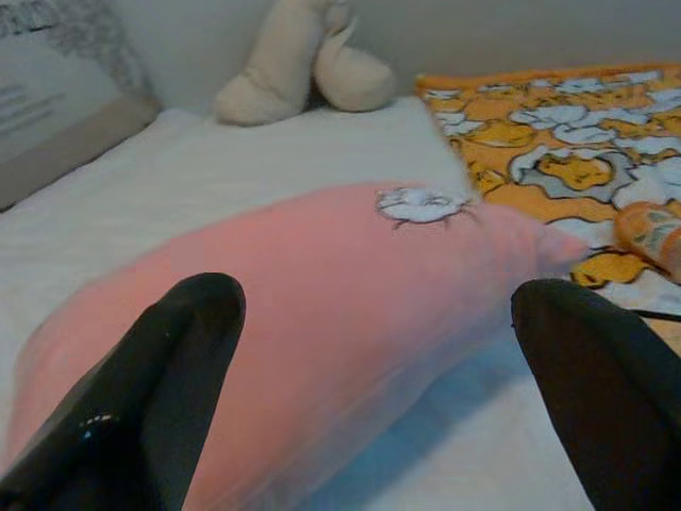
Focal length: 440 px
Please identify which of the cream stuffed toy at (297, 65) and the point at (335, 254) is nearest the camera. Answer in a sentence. The nearer to the camera, of the cream stuffed toy at (297, 65) and the point at (335, 254), is the point at (335, 254).
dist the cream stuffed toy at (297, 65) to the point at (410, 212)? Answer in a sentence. The point at (410, 212) lies at a distance from the cream stuffed toy at (297, 65) of about 0.870m.
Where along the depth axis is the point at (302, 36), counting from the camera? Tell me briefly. From the lens, the point at (302, 36) is about 1.031m away.
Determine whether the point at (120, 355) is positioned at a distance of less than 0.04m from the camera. No.
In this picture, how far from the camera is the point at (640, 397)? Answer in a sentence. The range from the camera to the point at (640, 397) is 0.062m.
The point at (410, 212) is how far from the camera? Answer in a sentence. Relative to the camera, the point at (410, 212) sits at a depth of 0.325m.
